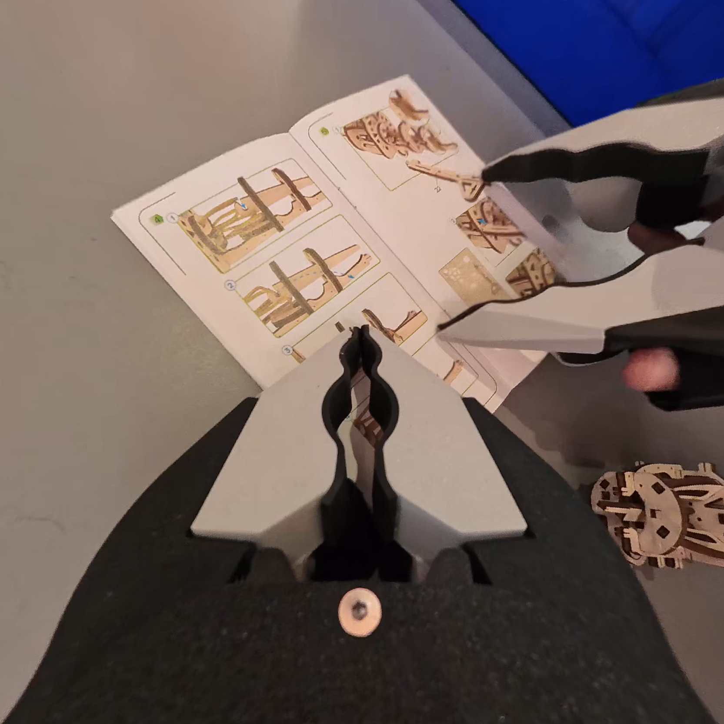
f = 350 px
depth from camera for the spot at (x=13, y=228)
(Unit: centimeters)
13 cm
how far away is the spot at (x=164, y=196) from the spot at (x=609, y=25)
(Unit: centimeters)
25 cm
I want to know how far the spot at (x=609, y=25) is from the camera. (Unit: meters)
0.19 m
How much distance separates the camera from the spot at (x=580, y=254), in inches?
8 in
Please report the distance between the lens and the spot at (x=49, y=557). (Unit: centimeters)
11 cm
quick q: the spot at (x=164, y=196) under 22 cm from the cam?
yes
